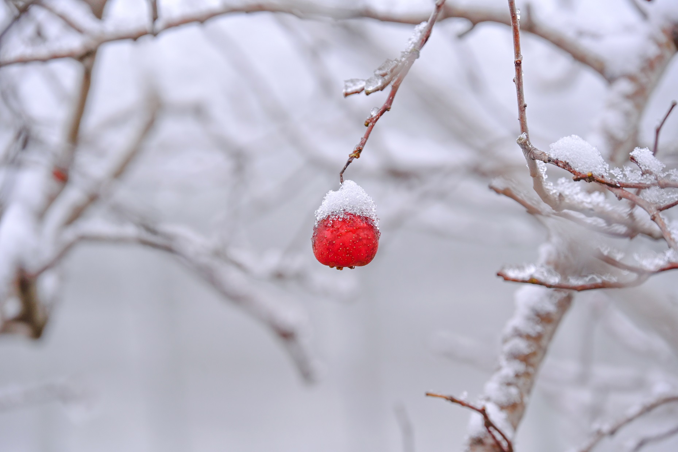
Q: Compute the depth of the snow clump on branch seen at (579,155) in camera coordinates.
A: The distance from the camera to the snow clump on branch seen at (579,155) is 16.8 cm.
Q: Depth estimate for the ice-covered twig seen at (566,282), please.
A: The ice-covered twig seen at (566,282) has a depth from the camera of 18.7 cm.
Q: Could you estimate how far the small red fruit seen at (346,228) is from the camera?
A: Relative to the camera, the small red fruit seen at (346,228) sits at a depth of 19.6 cm.
